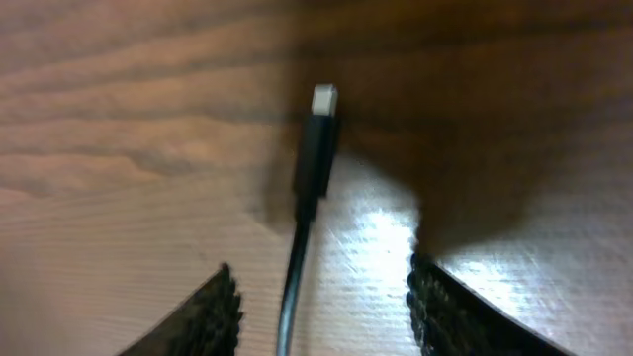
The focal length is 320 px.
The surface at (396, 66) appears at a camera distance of 8.0 cm.
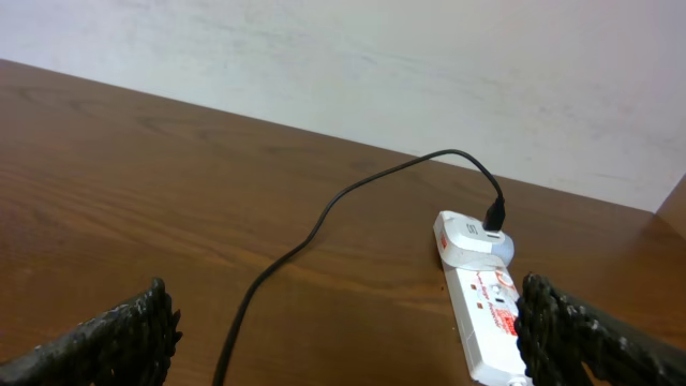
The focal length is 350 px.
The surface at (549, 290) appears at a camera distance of 8.5 cm.
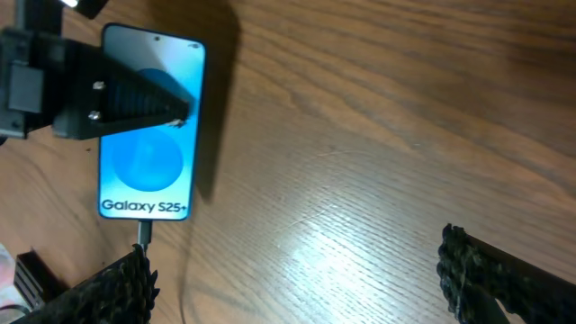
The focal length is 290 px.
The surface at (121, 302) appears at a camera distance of 7.7 cm.
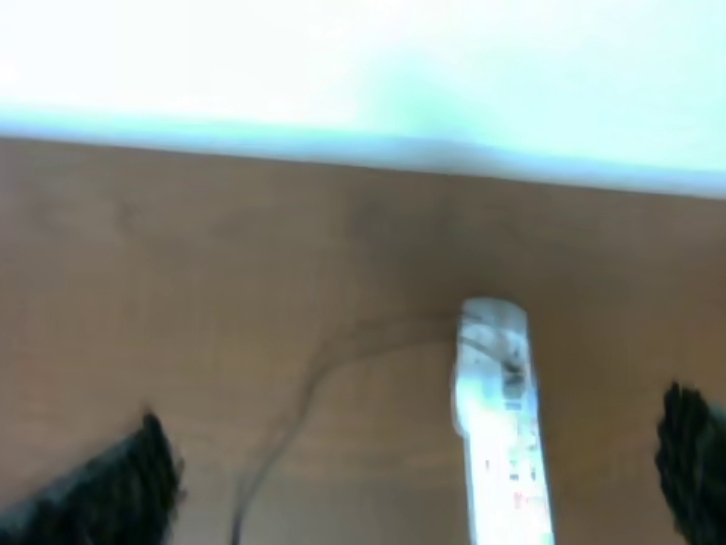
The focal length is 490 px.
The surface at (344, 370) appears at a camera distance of 46.1 cm.
